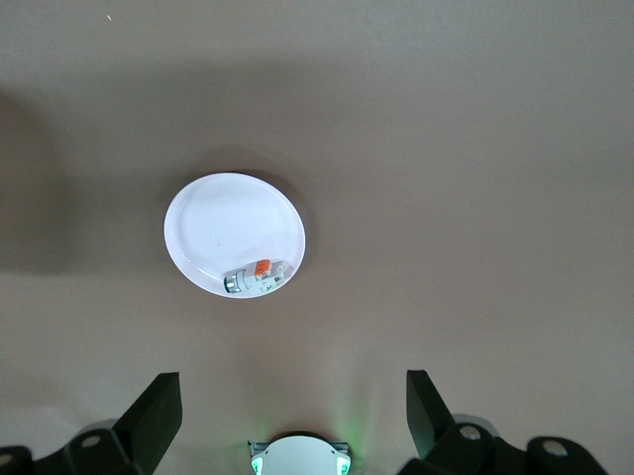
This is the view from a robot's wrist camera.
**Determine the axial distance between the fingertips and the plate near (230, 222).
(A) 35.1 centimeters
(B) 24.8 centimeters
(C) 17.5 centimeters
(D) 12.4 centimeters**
A

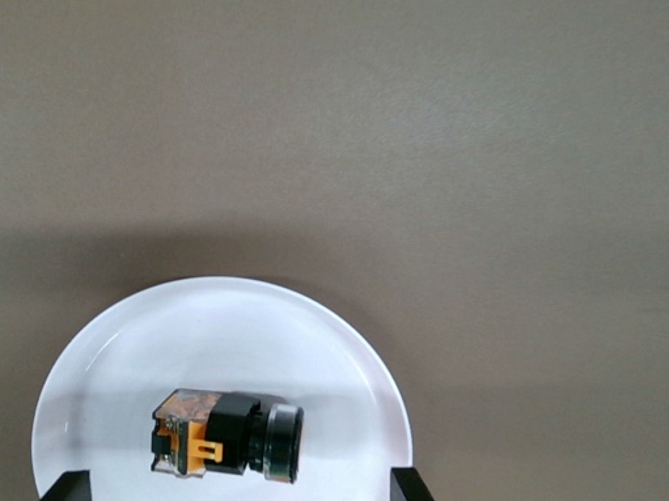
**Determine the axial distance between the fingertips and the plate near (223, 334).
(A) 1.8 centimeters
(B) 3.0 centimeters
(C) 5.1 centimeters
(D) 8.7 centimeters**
D

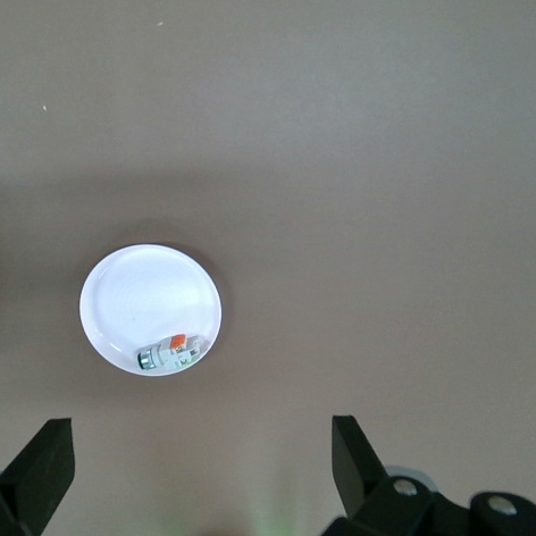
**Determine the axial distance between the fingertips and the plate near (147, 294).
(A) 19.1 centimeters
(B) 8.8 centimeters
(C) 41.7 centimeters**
C

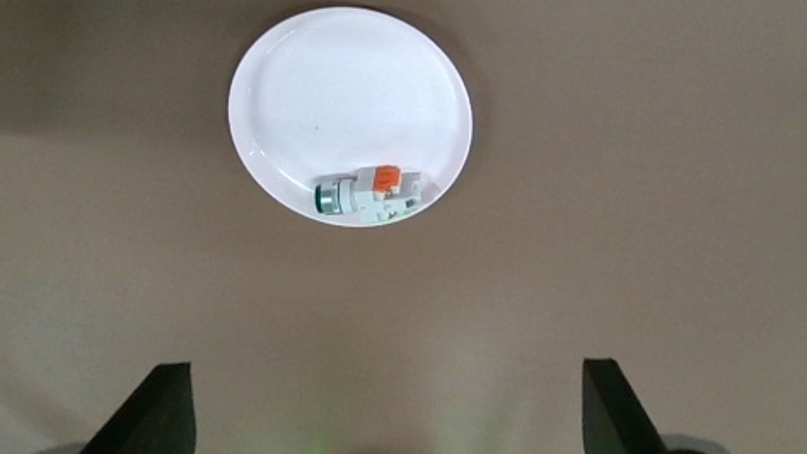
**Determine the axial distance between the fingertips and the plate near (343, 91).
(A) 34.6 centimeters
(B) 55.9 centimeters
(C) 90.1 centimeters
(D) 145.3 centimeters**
A

